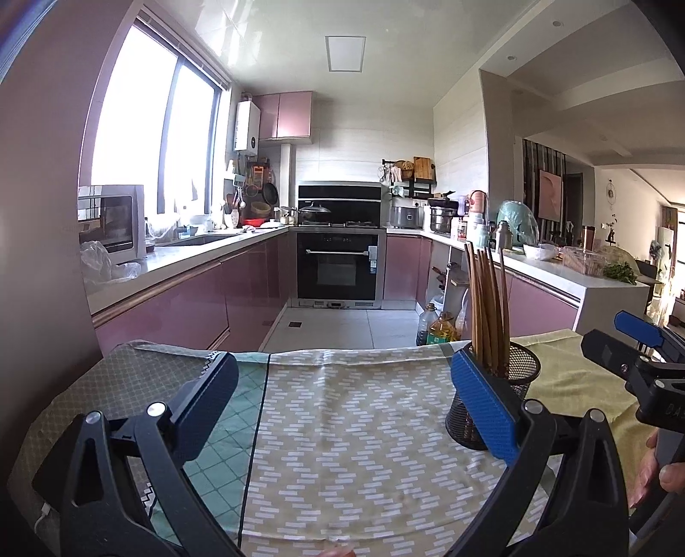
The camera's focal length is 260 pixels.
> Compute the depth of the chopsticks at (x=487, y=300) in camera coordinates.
approximately 0.27m
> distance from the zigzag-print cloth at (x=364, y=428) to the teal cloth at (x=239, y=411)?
approximately 0.15m
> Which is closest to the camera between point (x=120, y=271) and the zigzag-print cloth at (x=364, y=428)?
the zigzag-print cloth at (x=364, y=428)
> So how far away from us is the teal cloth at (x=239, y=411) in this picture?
approximately 0.27m
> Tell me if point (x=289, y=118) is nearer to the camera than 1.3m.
no
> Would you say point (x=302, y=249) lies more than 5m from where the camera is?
no
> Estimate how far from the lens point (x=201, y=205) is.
approximately 2.02m
